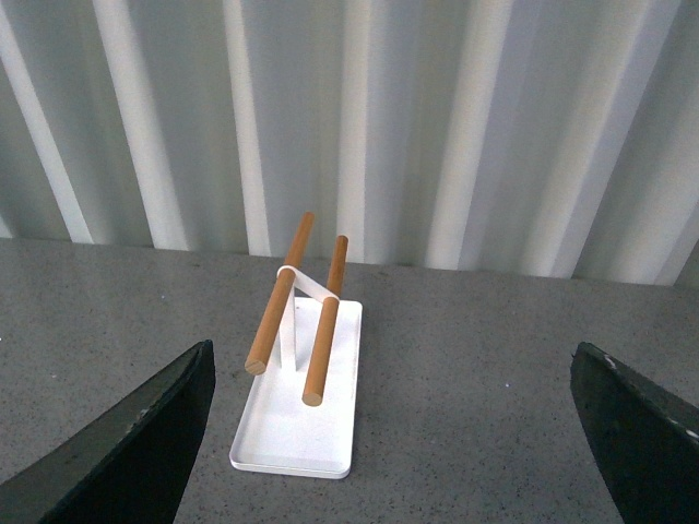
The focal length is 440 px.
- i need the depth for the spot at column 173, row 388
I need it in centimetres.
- 8.0 cm
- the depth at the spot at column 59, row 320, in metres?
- 0.539 m
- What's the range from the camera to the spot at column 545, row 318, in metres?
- 0.591 m
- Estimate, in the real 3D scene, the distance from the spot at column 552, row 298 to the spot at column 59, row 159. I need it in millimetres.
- 732 mm
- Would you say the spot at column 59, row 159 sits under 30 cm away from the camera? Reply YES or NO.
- NO
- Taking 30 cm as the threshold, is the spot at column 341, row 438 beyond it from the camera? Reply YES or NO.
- YES
